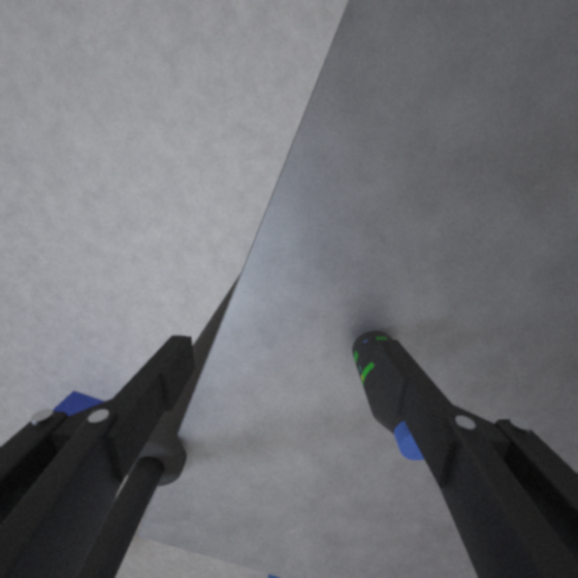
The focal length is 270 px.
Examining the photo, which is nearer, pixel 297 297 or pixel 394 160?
pixel 394 160

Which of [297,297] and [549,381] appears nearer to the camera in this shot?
[297,297]

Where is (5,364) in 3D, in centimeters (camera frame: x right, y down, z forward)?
(-157.0, 42.0, 152.1)

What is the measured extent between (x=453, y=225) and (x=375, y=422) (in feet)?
0.898

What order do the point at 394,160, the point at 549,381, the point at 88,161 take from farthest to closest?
1. the point at 88,161
2. the point at 549,381
3. the point at 394,160

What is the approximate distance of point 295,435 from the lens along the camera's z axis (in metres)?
0.393

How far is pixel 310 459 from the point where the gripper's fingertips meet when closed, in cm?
36.2

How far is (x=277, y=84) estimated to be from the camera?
3.392 feet

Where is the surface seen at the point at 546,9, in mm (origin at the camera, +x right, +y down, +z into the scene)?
(211, -228, 224)

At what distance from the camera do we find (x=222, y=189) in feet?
3.838

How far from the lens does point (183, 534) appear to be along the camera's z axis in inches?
18.90

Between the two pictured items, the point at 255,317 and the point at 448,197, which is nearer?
the point at 448,197

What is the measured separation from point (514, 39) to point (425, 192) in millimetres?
133

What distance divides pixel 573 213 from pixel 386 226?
0.187 metres

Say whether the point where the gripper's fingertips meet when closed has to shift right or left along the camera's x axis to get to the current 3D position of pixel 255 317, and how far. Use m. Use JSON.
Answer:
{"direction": "left", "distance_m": 0.038}

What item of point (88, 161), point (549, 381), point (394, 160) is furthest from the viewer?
point (88, 161)

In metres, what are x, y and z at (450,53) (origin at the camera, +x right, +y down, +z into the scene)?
(0.139, -0.203, 0.236)

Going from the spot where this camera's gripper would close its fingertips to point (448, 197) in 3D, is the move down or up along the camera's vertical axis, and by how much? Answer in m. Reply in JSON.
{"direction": "up", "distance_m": 0.122}

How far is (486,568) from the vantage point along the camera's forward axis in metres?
0.058

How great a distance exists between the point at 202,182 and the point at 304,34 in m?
0.647

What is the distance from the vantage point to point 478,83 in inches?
9.56

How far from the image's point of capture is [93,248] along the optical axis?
1.275 meters

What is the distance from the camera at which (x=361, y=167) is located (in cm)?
26.9

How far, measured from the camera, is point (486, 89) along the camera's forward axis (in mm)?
244

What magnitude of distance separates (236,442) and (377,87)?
1.509 feet

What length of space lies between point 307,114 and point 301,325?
22.0 centimetres

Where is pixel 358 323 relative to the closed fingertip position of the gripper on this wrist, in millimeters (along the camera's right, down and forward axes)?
(85, 11, 201)
